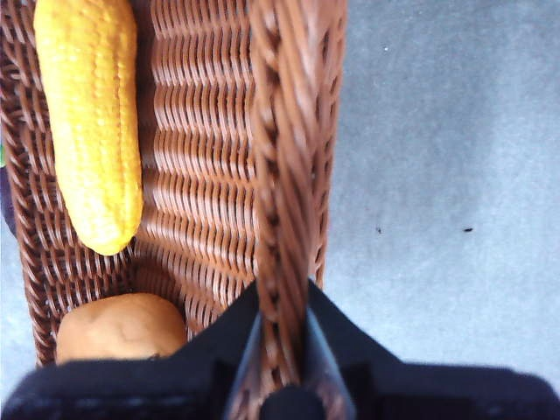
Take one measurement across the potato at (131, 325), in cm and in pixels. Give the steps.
Actual size ≈ 6.6 cm
Opposite edges: (59, 330), (183, 323)
Apparent size = sqrt((183 - 59)^2 + (330 - 323)^2) = 124 px
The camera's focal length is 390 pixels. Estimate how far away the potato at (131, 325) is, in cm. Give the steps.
Depth = focal length * actual size / apparent size = 390 * 6.6 / 124 = 20.8 cm
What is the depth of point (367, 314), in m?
0.272
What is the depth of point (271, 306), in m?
0.104
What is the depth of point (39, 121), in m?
0.209
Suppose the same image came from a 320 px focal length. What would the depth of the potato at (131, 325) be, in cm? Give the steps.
Depth = focal length * actual size / apparent size = 320 * 6.6 / 124 = 17.0 cm
